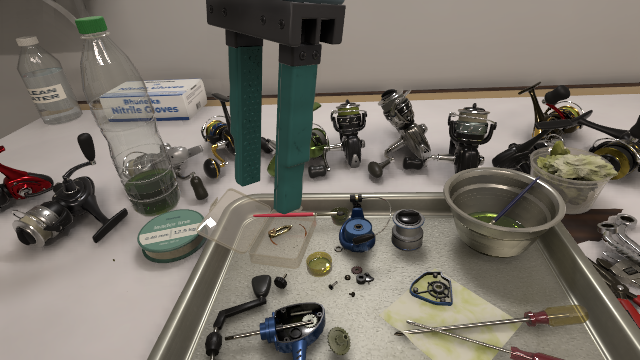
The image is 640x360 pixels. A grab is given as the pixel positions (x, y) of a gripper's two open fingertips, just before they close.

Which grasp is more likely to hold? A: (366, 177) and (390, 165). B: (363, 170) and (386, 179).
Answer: B

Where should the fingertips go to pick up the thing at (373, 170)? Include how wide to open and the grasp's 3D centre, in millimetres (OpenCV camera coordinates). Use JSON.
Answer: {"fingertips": [[365, 166], [392, 176]], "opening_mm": 54, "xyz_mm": [96, -14, 607]}

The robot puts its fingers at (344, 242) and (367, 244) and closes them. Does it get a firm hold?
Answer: No

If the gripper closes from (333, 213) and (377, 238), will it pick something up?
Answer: No

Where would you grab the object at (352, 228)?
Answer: [[330, 242], [383, 241]]

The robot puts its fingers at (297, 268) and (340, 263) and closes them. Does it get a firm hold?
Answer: Yes

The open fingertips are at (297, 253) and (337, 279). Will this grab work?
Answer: No

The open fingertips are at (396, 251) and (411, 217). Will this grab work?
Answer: Yes

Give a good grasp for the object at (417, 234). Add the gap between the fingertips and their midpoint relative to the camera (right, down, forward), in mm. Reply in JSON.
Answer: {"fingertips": [[378, 218], [428, 252]], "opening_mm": 85, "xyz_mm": [100, 67, 453]}

